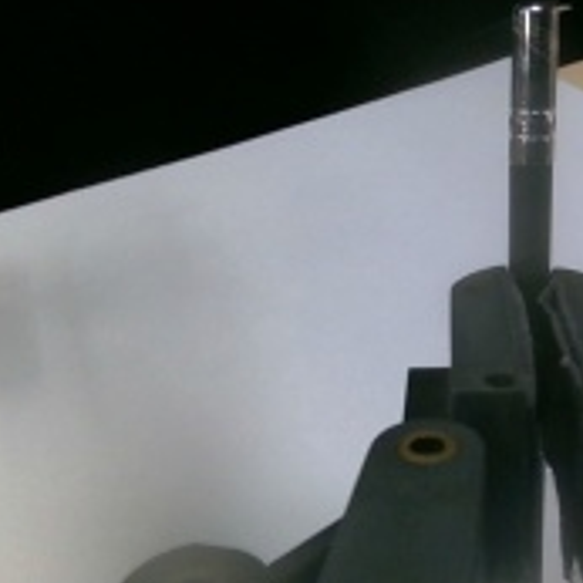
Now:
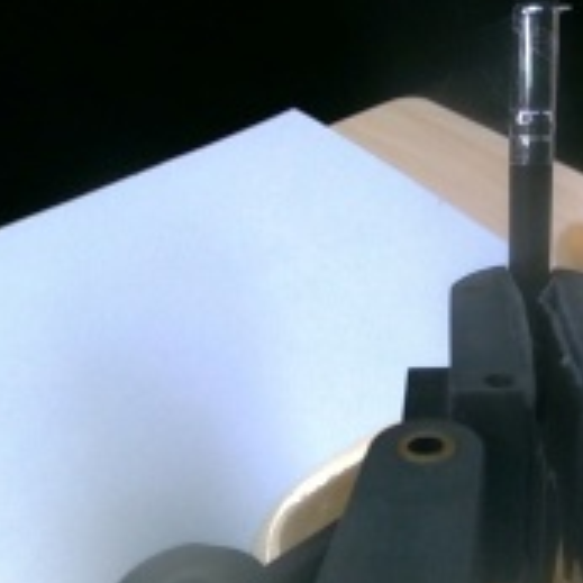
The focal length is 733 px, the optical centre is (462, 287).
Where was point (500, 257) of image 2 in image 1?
out of view
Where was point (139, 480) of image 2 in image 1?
[421, 305]
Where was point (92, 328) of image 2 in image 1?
[365, 207]
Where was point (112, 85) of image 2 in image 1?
[330, 47]
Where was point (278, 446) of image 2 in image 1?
hidden
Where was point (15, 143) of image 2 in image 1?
[247, 91]
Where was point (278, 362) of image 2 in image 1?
hidden
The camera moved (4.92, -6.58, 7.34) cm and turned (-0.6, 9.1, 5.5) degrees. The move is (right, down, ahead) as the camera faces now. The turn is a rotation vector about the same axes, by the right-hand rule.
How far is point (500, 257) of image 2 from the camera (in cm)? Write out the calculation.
In image 1: out of view, so can't triangulate
Depth: about 37.0 cm
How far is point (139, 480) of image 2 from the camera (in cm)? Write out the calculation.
In image 1: (421, 305)
Lens distortion: small
With the camera's turn undone = (421, 305) rotated by (0.6, -9.1, -5.5) degrees = (304, 307)
Parallax in y = 307 - 480 = -173 px
Pixels from centre = 307 - 287 = 20 px
Depth = (focal length * move down - pixels from centre * move ahead) / parallax = (733 * (-6.58) - 20 * 7.34) / (-173) = (-4823.14 - 146.8) / (-173) = -4969.94 / (-173) = 28.7 cm
